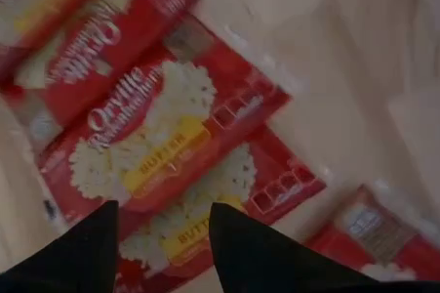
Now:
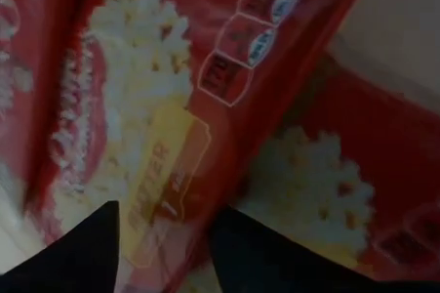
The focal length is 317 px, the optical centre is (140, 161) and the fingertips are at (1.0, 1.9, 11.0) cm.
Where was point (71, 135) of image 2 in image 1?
[113, 114]
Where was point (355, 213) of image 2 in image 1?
[247, 181]
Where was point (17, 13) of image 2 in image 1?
[121, 36]
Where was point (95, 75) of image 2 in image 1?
[151, 90]
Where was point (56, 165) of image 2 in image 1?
[89, 128]
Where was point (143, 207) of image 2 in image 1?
[155, 163]
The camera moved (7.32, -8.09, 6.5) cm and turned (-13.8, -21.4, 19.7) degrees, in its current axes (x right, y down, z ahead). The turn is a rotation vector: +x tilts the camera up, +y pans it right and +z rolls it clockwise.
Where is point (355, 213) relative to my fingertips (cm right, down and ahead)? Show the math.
Match in image 1: (247, 181)
Lens distortion: small
Without the rotation = (247, 181) rotated by (13.8, 21.4, -19.7) degrees = (397, 28)
Parallax in y = 28 − 213 = -185 px
Pixels from centre = 28 − 161 = -133 px
Depth = (focal length × move down − pixels from centre × move ahead) ÷ parallax = (317 × (-8.09) − (-133) × 6.5) ÷ (-185) = (-2564.53 − (-864.5)) ÷ (-185) = -1700.03 ÷ (-185) = 9.2 cm
Right of the camera = (x − centre x) × depth ÷ focal length = (355 − 140) × 9.2 ÷ 317 = 6.2 cm
Down from the camera = (y − centre y) × depth ÷ focal length = (213 − 161) × 9.2 ÷ 317 = 1.5 cm
Offset = (right, down, depth) − fingertips = (6.2, 1.5, 9.2) − (1.0, 1.9, 11.0) = (5.2, -0.4, -1.8) cm
Between the fingers? no
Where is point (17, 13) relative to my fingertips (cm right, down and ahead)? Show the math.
Match in image 1: (121, 36)
Lens distortion: small
Without the rotation = (121, 36) rotated by (13.8, 21.4, -19.7) degrees = (183, -72)
Parallax in x = 183 − 17 = 166 px
Pixels from centre = 183 − 140 = 43 px
Depth = (focal length × move right − pixels from centre × move ahead) ÷ parallax = (317 × 7.32 − 43 × 6.5) ÷ 166 = (2320.44 − 279.5) ÷ 166 = 2040.94 ÷ 166 = 12.3 cm
Right of the camera = (x − centre x) × depth ÷ focal length = (17 − 140) × 12.3 ÷ 317 = -4.8 cm
Down from the camera = (y − centre y) × depth ÷ focal length = (13 − 161) × 12.3 ÷ 317 = -5.7 cm
Offset = (right, down, depth) − fingertips = (-4.8, -5.7, 12.3) − (1.0, 1.9, 11.0) = (-5.8, -7.6, 1.3) cm
Between the fingers? no
